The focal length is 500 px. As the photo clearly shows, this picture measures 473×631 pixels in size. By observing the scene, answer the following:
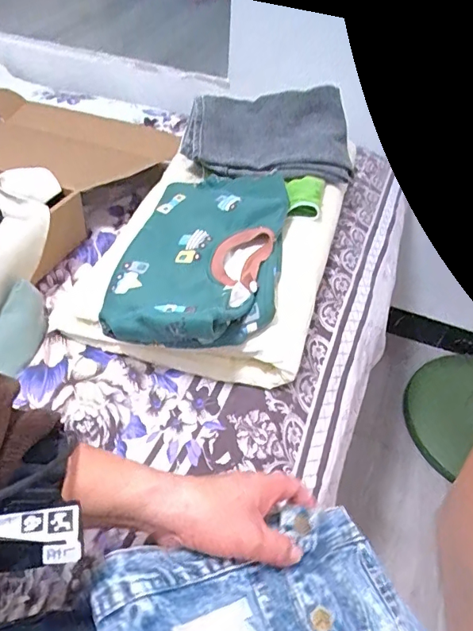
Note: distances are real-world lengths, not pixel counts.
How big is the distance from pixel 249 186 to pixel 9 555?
0.56 meters

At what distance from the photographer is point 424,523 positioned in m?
1.04

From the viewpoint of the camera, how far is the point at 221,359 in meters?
0.61

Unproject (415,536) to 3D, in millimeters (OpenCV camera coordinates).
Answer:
(370, 455, 1029)

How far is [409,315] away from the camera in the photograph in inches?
52.23

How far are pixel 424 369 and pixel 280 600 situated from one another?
3.489ft

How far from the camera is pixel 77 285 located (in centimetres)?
70.0

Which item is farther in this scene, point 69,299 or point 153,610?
point 69,299

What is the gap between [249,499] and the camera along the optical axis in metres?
0.38

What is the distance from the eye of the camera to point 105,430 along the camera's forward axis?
56.5 cm

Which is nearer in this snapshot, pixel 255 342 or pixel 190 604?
pixel 190 604

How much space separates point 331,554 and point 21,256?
0.50m

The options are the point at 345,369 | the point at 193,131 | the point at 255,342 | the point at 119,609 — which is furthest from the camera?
the point at 193,131

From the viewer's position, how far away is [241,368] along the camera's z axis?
0.60 metres

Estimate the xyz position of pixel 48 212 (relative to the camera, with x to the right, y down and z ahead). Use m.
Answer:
(-0.264, -0.144, 0.697)

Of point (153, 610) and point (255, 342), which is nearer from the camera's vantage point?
point (153, 610)

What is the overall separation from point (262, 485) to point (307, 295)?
293 mm

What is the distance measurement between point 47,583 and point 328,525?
26.7 cm

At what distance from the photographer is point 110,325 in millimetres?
559

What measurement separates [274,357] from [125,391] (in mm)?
186

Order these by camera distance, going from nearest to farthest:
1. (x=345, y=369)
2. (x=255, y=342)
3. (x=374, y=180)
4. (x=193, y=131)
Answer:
(x=255, y=342) < (x=345, y=369) < (x=193, y=131) < (x=374, y=180)

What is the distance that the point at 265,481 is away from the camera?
15.93 inches

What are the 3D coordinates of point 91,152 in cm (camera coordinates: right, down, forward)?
(-31.6, -35.6, 108.6)
